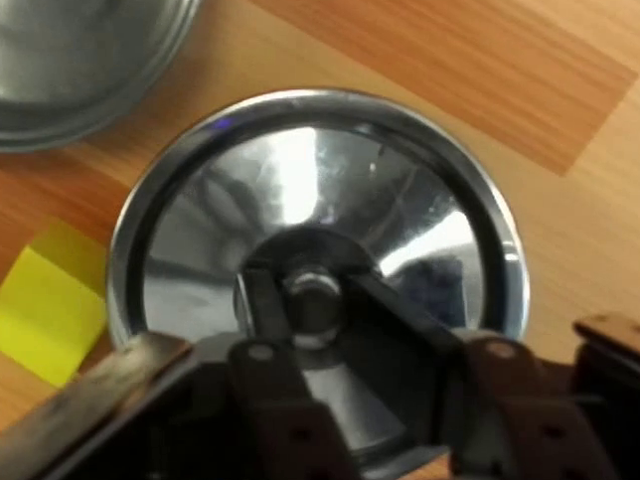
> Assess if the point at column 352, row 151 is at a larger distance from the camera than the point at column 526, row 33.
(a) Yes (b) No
b
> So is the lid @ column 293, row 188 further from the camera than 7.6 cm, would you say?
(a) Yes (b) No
a
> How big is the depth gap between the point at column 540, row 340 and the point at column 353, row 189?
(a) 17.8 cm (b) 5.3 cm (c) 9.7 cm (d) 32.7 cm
b
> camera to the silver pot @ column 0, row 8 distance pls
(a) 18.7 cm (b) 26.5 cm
a
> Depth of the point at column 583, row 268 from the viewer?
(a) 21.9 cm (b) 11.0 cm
a
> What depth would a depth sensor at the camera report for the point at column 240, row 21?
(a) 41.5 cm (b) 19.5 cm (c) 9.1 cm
b
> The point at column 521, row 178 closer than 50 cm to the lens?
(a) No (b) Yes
b
